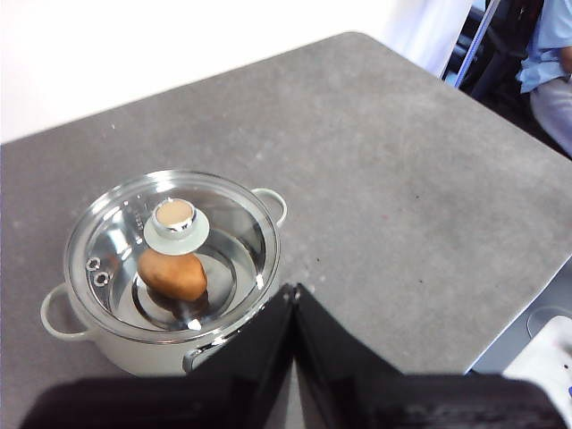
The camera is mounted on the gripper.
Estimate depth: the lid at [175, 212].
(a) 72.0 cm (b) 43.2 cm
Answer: (b)
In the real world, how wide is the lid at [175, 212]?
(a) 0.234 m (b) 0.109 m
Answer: (a)
